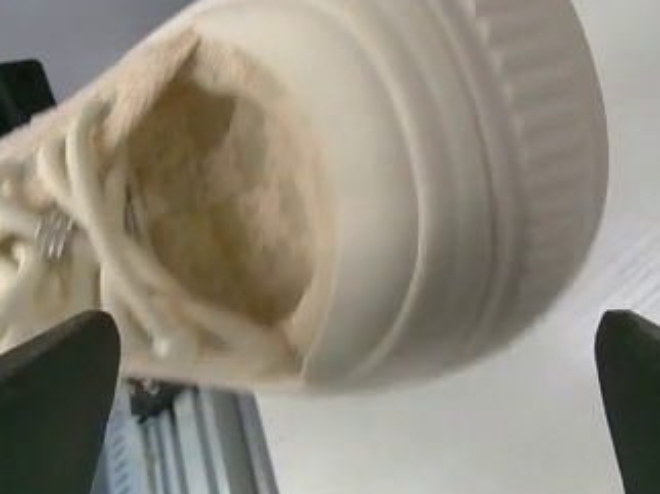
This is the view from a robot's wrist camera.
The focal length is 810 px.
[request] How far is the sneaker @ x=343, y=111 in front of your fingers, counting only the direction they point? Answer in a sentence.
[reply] The forward distance from the fingertips along the gripper's axis to the sneaker @ x=343, y=111 is 2.3 centimetres.
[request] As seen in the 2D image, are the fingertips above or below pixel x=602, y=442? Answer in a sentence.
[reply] In the 2D image, the fingertips are above pixel x=602, y=442.
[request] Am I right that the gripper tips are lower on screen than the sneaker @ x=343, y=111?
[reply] Yes.
